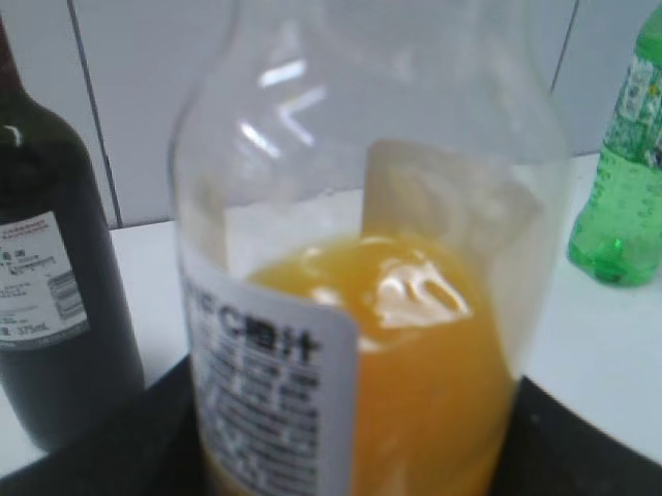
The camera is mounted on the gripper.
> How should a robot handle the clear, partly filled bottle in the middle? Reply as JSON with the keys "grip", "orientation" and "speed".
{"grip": "gentle but firm, around the body", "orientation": "keep upright to avoid spilling", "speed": "slow and smooth"}
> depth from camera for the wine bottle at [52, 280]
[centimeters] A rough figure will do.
Somewhere near 20 cm.
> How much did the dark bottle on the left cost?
Can't tell from the photo
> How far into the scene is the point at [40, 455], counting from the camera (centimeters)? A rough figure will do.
Approximately 25 cm.
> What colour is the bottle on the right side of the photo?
Green
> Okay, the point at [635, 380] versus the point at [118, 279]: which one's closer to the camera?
It's the point at [118, 279].
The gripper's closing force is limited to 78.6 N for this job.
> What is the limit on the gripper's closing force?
78.6 N
